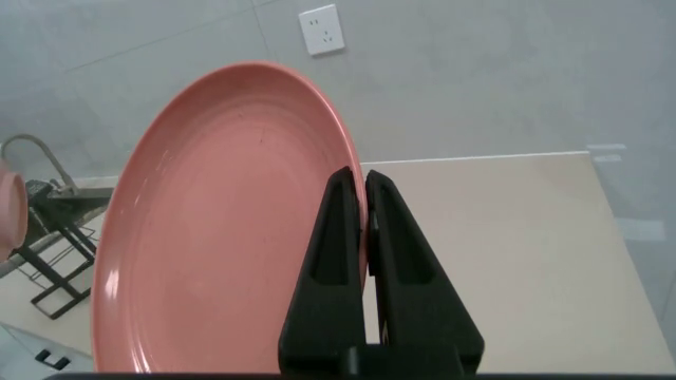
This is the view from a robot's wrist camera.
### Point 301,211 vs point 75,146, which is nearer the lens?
point 301,211

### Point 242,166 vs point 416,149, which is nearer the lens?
point 242,166

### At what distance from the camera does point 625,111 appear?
around 60.4 cm

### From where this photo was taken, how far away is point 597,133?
around 63.4 cm

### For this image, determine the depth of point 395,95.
around 73.3 cm

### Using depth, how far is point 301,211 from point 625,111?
around 71.6 cm

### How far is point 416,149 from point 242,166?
around 60.8 cm

